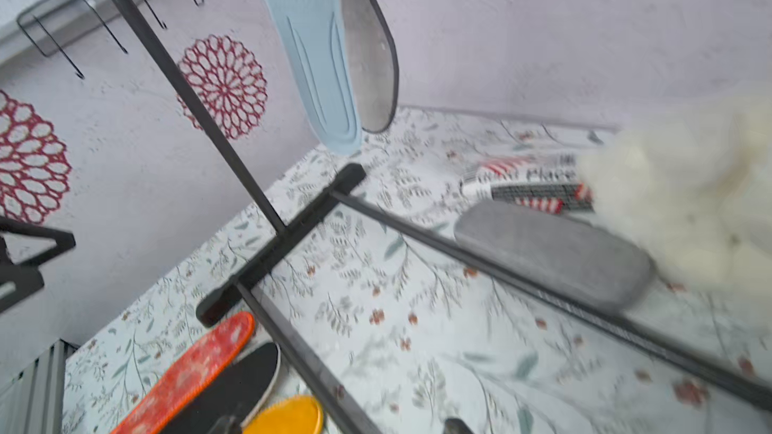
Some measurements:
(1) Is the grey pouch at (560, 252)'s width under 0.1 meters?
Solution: Yes
